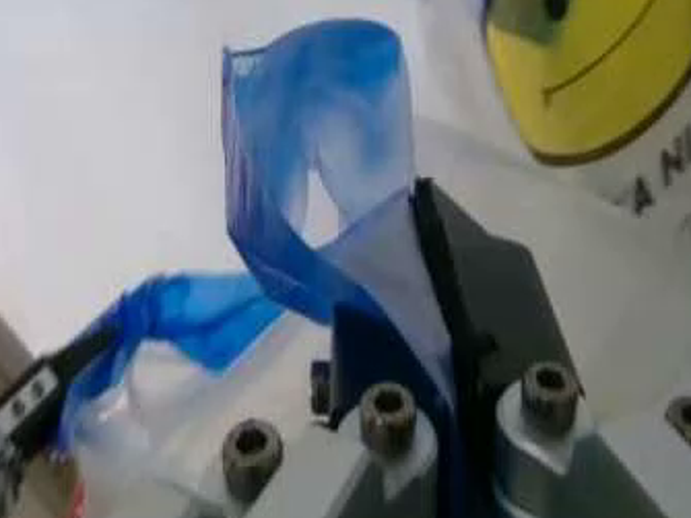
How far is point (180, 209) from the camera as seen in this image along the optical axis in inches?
26.42

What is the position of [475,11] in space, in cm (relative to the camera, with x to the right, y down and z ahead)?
(7.7, -11.0, 39.1)

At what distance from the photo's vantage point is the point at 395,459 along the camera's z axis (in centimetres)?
9.5

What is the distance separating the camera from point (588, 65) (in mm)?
379

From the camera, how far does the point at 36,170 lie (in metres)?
0.73

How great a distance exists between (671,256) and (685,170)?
3.9cm

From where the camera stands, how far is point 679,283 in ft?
1.32

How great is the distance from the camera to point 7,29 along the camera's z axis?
25.91 inches

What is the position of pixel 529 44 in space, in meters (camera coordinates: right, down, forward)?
(0.106, -0.093, 0.381)

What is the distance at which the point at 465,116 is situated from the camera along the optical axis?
0.51 metres

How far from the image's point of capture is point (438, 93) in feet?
1.67

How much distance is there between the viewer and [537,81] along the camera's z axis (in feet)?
1.26

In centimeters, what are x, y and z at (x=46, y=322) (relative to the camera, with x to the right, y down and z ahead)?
(-37.5, 5.9, 84.0)
